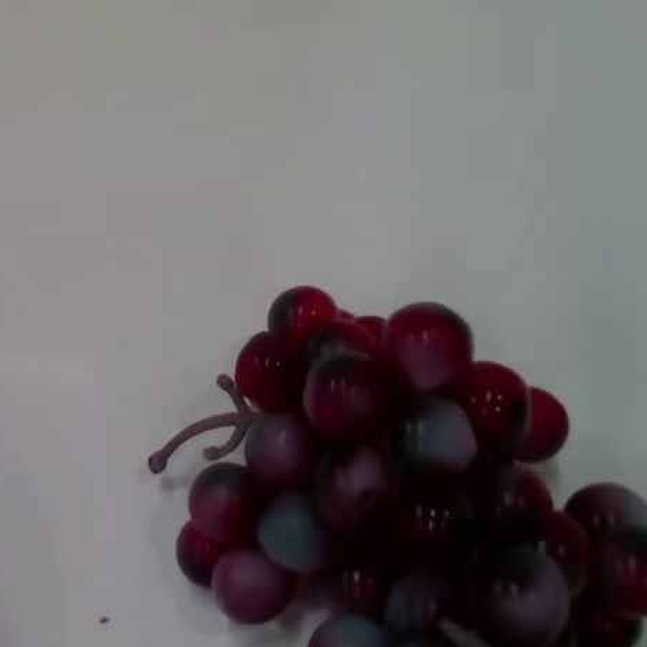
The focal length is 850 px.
<question>With the gripper opened to 3 centimetres, will the grape near column 250, row 588 fit between the fingers?</question>
<answer>yep</answer>
